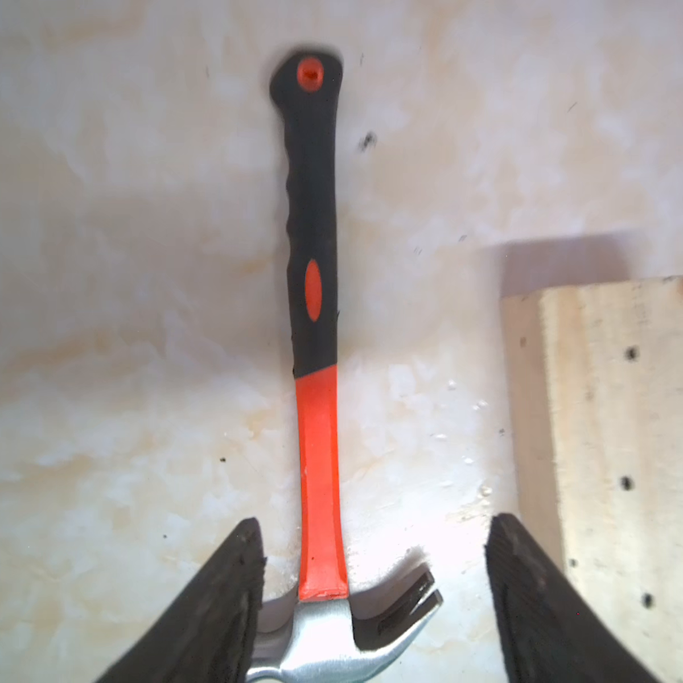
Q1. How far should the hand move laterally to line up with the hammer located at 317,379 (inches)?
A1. 1.0 inches left

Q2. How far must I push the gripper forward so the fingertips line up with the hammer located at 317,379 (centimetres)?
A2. 8.9 centimetres

